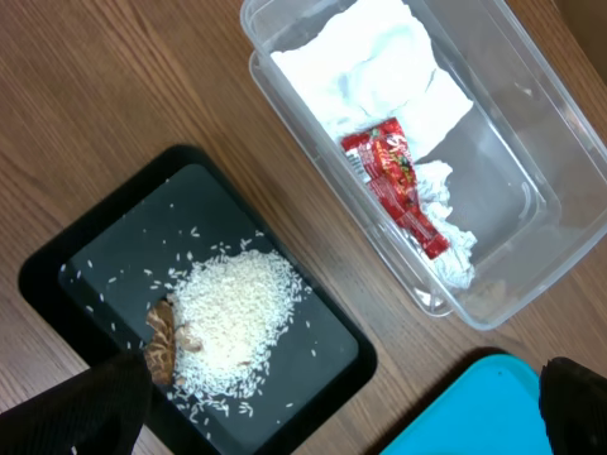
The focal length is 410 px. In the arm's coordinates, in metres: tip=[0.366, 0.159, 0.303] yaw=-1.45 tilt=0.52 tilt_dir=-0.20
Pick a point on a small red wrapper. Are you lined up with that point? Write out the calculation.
Small red wrapper: pixel (376, 149)
Where the gripper would land: (289, 275)
Error right in the picture ≈ 0.076 m
Error up in the picture ≈ 0.118 m
Picture right, in the arm's axes = (cos(yaw), sin(yaw)) = (cos(-1.45), sin(-1.45)) = (0.121, -0.993)
Picture up, in the arm's axes = (-sin(yaw), cos(yaw)) = (0.993, 0.121)
Move = error right · picture right + error up · picture up = 0.076 · (0.121, -0.993) + 0.118 · (0.993, 0.121) = (0.126, -0.061) m
New position = tip + move = (0.366, 0.159) + (0.126, -0.061) = (0.492, 0.098) m
Distance to move = √(0.126² + (-0.061)²) = 0.140 m
Lined up (within 0.02 m)? 0.140 ≥ 0.02, so no
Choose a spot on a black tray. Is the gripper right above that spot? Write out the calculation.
Black tray: pixel (132, 235)
Where the gripper would land: (289, 275)
Error right in the picture ≈ -0.144 m
Error up in the picture ≈ 0.036 m
Picture right, in the arm's axes = (cos(yaw), sin(yaw)) = (cos(-1.45), sin(-1.45)) = (0.121, -0.993)
Picture up, in the arm's axes = (-sin(yaw), cos(yaw)) = (0.993, 0.121)
Move = error right · picture right + error up · picture up = -0.144 · (0.121, -0.993) + 0.036 · (0.993, 0.121) = (0.018, 0.147) m
New position = tip + move = (0.366, 0.159) + (0.018, 0.147) = (0.384, 0.306) m
Distance to move = √(0.018² + 0.147²) = 0.148 m
Lined up (within 0.02 m)? 0.148 ≥ 0.02, so no
